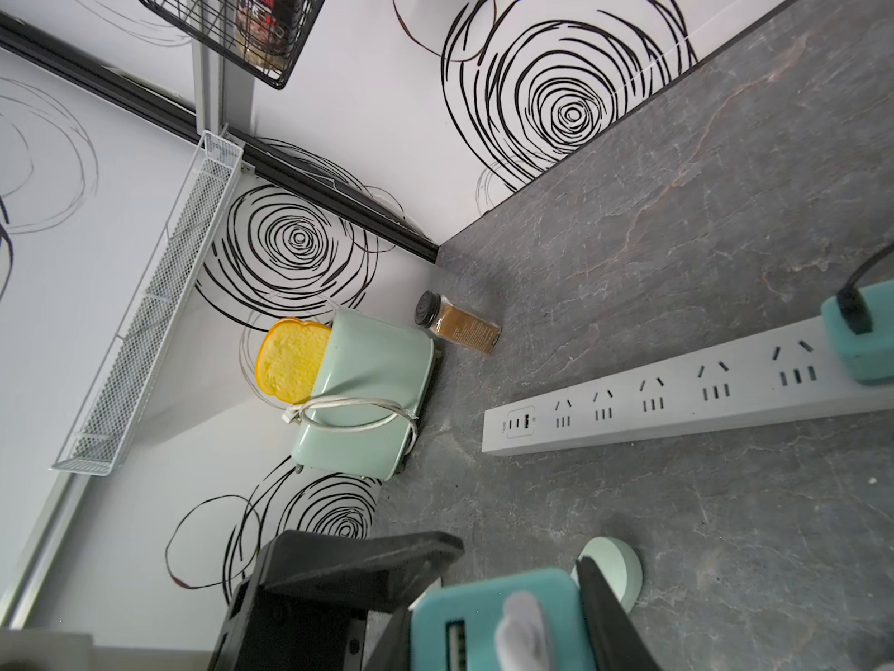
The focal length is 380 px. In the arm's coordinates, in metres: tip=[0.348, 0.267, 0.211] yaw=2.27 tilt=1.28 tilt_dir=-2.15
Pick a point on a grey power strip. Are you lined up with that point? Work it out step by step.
Grey power strip: at (728, 395)
Spot straight below the gripper: (764, 618)
Offset right in the picture ~ 0.032 m, ignoring height (the point only appears left of the landing spot because of the viewpoint)
Offset up in the picture ~ 0.102 m
Picture right, in the arm's axes = (cos(yaw), sin(yaw)) = (cos(2.27), sin(2.27)) = (-0.644, 0.765)
Picture up, in the arm's axes = (-sin(yaw), cos(yaw)) = (-0.765, -0.644)
Move = offset right * picture right + offset up * picture up = 0.032 * (-0.644, 0.765) + 0.102 * (-0.765, -0.644) = (-0.099, -0.041) m
New position = tip + move = (0.348, 0.267) + (-0.099, -0.041) = (0.249, 0.226) m
Length of the move = sqrt((-0.099)**2 + (-0.041)**2) = 0.107 m
Lined up (within 0.02 m)? 0.107 >= 0.02, so no
